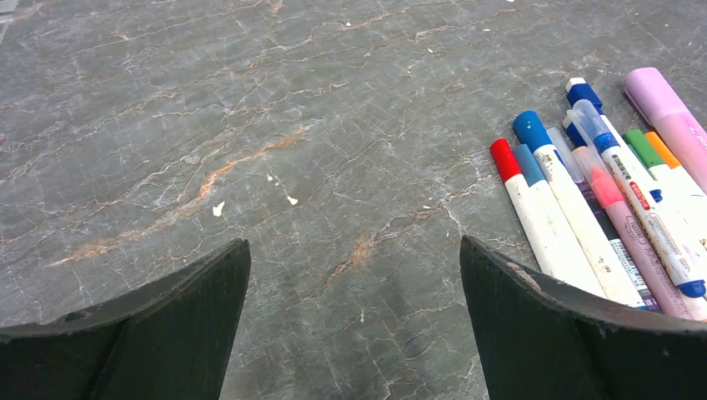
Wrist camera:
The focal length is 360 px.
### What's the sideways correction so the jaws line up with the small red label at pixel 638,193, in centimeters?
16.3 right

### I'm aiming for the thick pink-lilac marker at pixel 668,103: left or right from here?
right

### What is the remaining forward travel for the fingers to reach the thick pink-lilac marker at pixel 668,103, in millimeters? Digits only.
128

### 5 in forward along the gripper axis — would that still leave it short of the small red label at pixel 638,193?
Nope.

